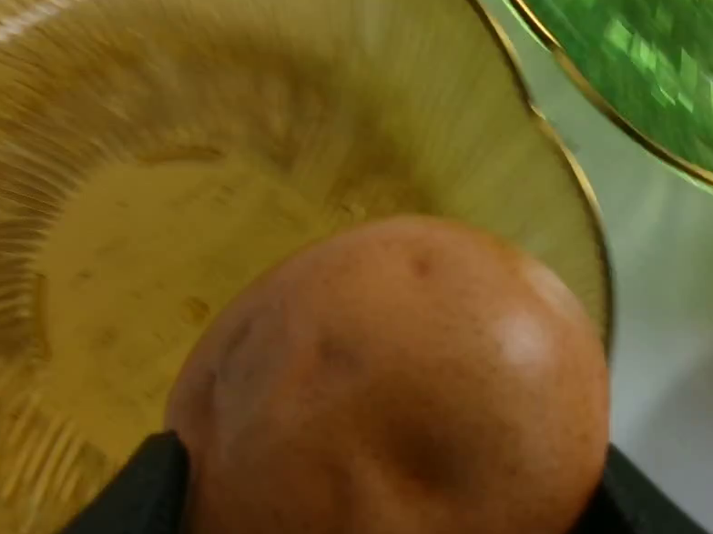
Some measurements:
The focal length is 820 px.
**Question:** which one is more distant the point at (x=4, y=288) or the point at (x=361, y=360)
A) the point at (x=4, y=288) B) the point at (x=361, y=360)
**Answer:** A

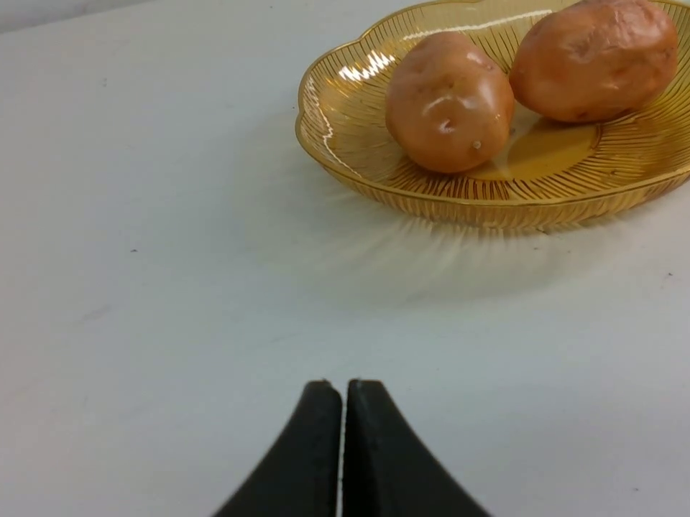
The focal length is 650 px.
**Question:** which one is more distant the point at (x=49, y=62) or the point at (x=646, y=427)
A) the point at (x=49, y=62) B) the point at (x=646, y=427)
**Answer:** A

